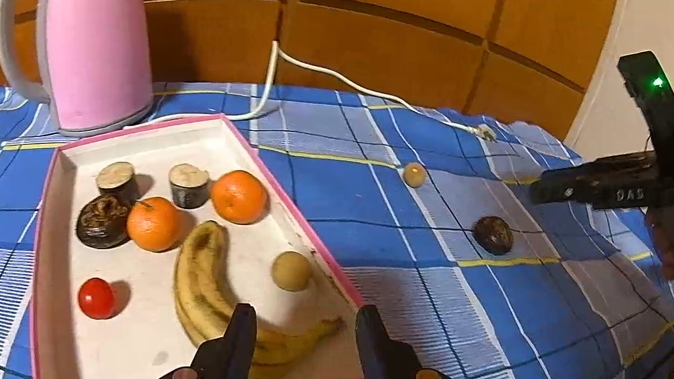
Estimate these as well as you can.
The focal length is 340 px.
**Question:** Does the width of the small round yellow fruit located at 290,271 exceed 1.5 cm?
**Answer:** yes

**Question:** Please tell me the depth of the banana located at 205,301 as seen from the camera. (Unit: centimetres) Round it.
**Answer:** 18

